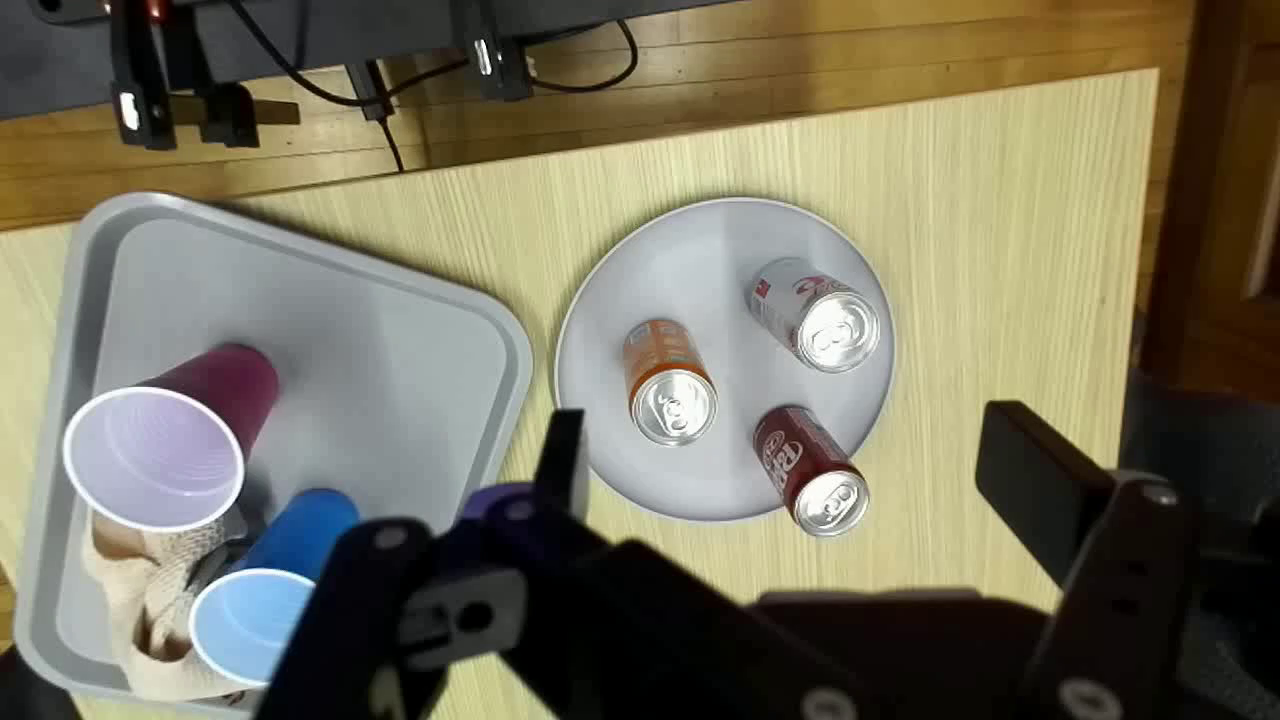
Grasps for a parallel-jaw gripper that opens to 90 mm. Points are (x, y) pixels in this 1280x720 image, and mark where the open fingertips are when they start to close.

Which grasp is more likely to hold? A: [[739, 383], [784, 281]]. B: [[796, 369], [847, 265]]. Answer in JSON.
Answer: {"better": "B", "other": "slips"}

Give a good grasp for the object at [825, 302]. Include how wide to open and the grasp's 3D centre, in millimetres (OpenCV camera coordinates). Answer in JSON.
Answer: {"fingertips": [[780, 363], [860, 275]], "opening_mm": 77, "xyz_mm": [114, -21, 483]}

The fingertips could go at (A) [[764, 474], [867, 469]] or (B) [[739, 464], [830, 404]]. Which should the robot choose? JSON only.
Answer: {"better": "A", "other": "misses"}

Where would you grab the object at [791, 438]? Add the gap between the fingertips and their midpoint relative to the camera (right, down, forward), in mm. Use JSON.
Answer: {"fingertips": [[771, 509], [860, 451]], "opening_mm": 76, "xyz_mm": [121, 93, 526]}

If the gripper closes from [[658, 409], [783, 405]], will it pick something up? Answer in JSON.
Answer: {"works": false, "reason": "finger_hits_object"}

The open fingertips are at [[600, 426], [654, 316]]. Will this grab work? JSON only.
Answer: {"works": false, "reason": "slips"}

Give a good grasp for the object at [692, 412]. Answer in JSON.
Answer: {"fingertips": [[613, 409], [720, 368]]}

